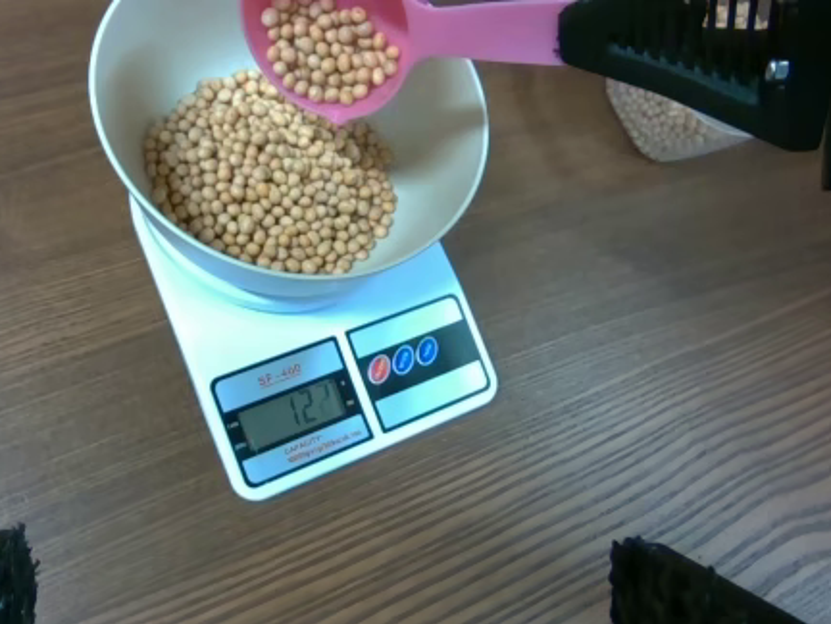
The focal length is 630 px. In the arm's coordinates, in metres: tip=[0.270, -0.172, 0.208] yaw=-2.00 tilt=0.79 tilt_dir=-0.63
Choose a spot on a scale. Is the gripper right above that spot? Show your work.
Scale: at (329, 374)
Going straight down, the gripper lands at: (247, 553)
Gap right in the picture ≈ 0.037 m
Gap up in the picture ≈ 0.086 m
Picture right, in the arm's axes = (cos(yaw), sin(yaw)) = (cos(-2.00), sin(-2.00)) = (-0.416, -0.909)
Picture up, in the arm's axes = (-sin(yaw), cos(yaw)) = (0.909, -0.416)
Move = gap right × picture right + gap up × picture up = 0.037 × (-0.416, -0.909) + 0.086 × (0.909, -0.416) = (0.063, -0.069) m
Goal = tip + move = (0.270, -0.172) + (0.063, -0.069) = (0.333, -0.241) m
Length of the move = √(0.063² + (-0.069)²) = 0.093 m
Lined up (within 0.02 m)? 0.093 ≥ 0.02, so no
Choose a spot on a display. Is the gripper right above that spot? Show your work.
Display: at (304, 407)
Going straight down, the gripper lands at: (247, 553)
Gap right in the picture ≈ 0.024 m
Gap up in the picture ≈ 0.069 m
Picture right, in the arm's axes = (cos(yaw), sin(yaw)) = (cos(-2.00), sin(-2.00)) = (-0.416, -0.909)
Picture up, in the arm's axes = (-sin(yaw), cos(yaw)) = (0.909, -0.416)
Move = gap right × picture right + gap up × picture up = 0.024 × (-0.416, -0.909) + 0.069 × (0.909, -0.416) = (0.053, -0.051) m
Goal = tip + move = (0.270, -0.172) + (0.053, -0.051) = (0.323, -0.223) m
Length of the move = √(0.053² + (-0.051)²) = 0.074 m
Lined up (within 0.02 m)? 0.074 ≥ 0.02, so no
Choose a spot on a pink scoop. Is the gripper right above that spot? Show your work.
Pink scoop: at (501, 31)
Going straight down, the gripper lands at: (247, 553)
Gap right in the picture ≈ 0.066 m
Gap up in the picture ≈ 0.168 m
Picture right, in the arm's axes = (cos(yaw), sin(yaw)) = (cos(-2.00), sin(-2.00)) = (-0.416, -0.909)
Picture up, in the arm's axes = (-sin(yaw), cos(yaw)) = (0.909, -0.416)
Move = gap right × picture right + gap up × picture up = 0.066 × (-0.416, -0.909) + 0.168 × (0.909, -0.416) = (0.125, -0.130) m
Goal = tip + move = (0.270, -0.172) + (0.125, -0.130) = (0.395, -0.302) m
Length of the move = √(0.125² + (-0.130)²) = 0.180 m
Lined up (within 0.02 m)? 0.180 ≥ 0.02, so no
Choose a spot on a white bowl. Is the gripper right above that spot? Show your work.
White bowl: at (168, 45)
Going straight down, the gripper lands at: (247, 553)
Gap right in the picture ≈ -0.051 m
Gap up in the picture ≈ 0.222 m
Picture right, in the arm's axes = (cos(yaw), sin(yaw)) = (cos(-2.00), sin(-2.00)) = (-0.416, -0.909)
Picture up, in the arm's axes = (-sin(yaw), cos(yaw)) = (0.909, -0.416)
Move = gap right × picture right + gap up × picture up = -0.051 × (-0.416, -0.909) + 0.222 × (0.909, -0.416) = (0.223, -0.046) m
Goal = tip + move = (0.270, -0.172) + (0.223, -0.046) = (0.493, -0.218) m
Length of the move = √(0.223² + (-0.046)²) = 0.228 m
Lined up (within 0.02 m)? 0.228 ≥ 0.02, so no
